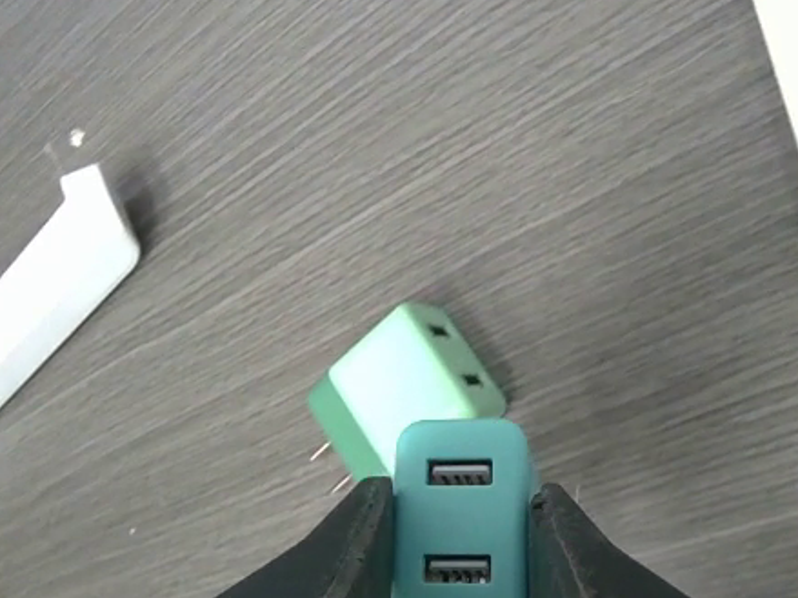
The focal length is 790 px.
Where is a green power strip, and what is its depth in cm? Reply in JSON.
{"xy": [411, 377], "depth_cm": 21.6}
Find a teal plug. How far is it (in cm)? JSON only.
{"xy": [464, 475], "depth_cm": 14.6}
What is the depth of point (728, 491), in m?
0.202
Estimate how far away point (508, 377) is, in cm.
23.0
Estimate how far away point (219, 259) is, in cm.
28.4
